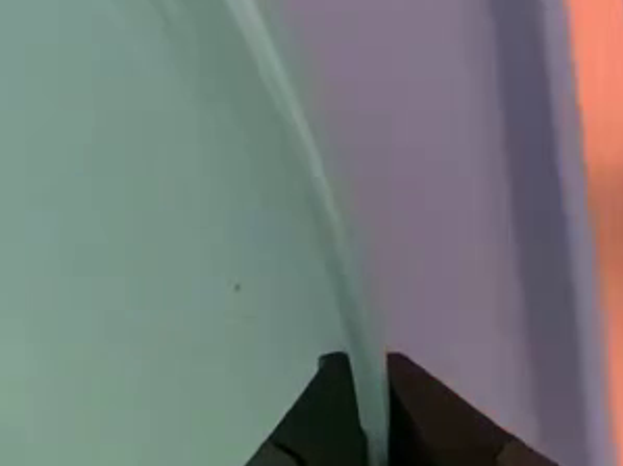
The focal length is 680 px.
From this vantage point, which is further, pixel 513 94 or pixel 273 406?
pixel 513 94

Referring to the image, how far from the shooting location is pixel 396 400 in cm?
8.7

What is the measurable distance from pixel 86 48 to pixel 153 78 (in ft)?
0.046

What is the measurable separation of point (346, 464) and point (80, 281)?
0.265 feet

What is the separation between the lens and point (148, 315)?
0.128 meters

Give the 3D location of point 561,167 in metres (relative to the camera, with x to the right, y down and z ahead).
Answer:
(0.095, -0.025, 0.261)

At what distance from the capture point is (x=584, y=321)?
24.8cm

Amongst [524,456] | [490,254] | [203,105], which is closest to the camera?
[524,456]

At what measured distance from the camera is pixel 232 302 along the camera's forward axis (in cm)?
12.2

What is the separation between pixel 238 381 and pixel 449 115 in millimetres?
176

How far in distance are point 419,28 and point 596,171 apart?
8.9 cm

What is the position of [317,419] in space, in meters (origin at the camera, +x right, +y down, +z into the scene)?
(0.001, 0.022, 0.080)

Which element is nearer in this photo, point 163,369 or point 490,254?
point 163,369

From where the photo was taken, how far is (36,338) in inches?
5.39

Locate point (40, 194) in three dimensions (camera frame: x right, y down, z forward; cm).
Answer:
(-5.3, -0.7, 13.0)

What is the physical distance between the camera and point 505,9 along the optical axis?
10.61 inches

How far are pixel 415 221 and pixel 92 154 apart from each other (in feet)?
0.531

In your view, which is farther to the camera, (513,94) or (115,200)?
(513,94)

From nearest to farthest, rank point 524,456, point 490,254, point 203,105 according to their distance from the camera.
point 524,456 → point 203,105 → point 490,254

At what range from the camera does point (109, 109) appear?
0.401 ft

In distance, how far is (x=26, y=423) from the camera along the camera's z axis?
5.57 inches

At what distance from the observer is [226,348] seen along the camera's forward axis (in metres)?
0.124

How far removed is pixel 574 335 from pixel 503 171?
0.223ft
